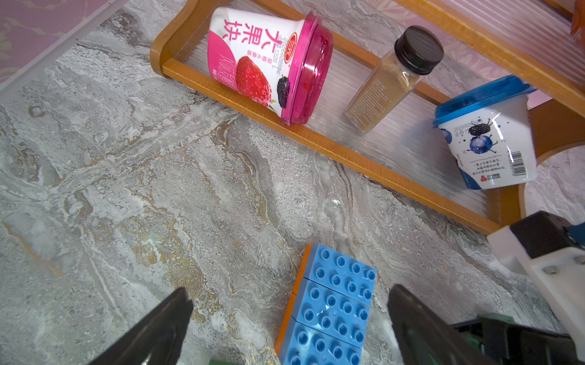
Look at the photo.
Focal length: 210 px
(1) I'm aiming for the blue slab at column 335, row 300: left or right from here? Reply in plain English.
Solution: Hmm, right.
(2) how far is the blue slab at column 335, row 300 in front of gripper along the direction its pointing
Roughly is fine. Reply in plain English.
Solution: About 53 mm.
